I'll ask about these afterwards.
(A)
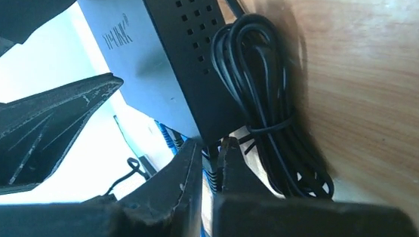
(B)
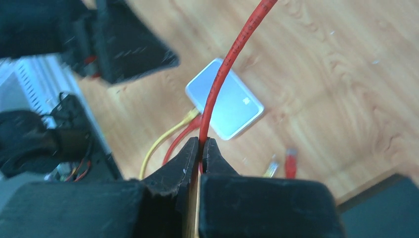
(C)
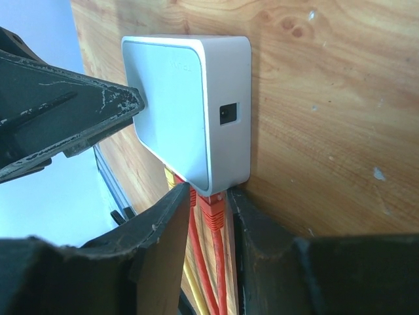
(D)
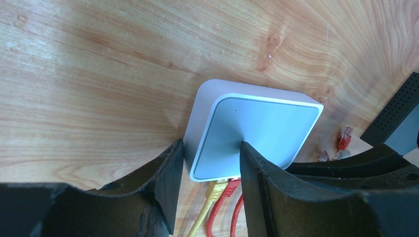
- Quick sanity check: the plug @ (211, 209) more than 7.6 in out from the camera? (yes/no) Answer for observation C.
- no
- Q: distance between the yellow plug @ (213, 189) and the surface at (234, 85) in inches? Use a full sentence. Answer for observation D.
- The distance from the yellow plug @ (213, 189) to the surface at (234, 85) is 3.6 in.
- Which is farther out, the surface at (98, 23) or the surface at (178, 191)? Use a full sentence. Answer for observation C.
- Of the surface at (98, 23) and the surface at (178, 191), the camera is farther from the surface at (98, 23).
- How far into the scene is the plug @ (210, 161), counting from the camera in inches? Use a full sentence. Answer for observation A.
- Looking through the camera, the plug @ (210, 161) is about 4.3 in away.
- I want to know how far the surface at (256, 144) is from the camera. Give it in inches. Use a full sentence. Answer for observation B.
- The distance from the camera to the surface at (256, 144) is 12.0 in.
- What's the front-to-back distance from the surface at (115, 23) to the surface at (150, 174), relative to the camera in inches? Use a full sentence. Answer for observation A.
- The surface at (150, 174) is more remote from the camera than the surface at (115, 23) by 15.9 in.
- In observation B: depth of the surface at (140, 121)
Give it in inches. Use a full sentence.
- The distance between the lens and the surface at (140, 121) is 14.6 in.
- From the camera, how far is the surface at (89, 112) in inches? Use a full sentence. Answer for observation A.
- The distance between the lens and the surface at (89, 112) is 7.3 in.
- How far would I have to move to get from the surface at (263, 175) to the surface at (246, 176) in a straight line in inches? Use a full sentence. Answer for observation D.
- The actual distance between the surface at (263, 175) and the surface at (246, 176) is close to 1.1 in.
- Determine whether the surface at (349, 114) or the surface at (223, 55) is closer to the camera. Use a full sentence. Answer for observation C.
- Between the surface at (349, 114) and the surface at (223, 55), the lens is nearest to the surface at (349, 114).
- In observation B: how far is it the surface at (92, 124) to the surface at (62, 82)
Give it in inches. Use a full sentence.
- From the surface at (92, 124) to the surface at (62, 82) it is 4.8 in.
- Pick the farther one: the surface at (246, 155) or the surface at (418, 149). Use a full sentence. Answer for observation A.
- Seen from the camera, of the surface at (246, 155) and the surface at (418, 149) the further one is the surface at (246, 155).
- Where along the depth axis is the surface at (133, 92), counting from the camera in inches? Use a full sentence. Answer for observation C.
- The surface at (133, 92) appears at a camera distance of 6.3 in.
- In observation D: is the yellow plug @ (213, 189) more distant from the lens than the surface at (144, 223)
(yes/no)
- yes
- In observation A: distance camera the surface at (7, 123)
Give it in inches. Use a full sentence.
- Measured from the camera, the surface at (7, 123) is 5.9 in away.
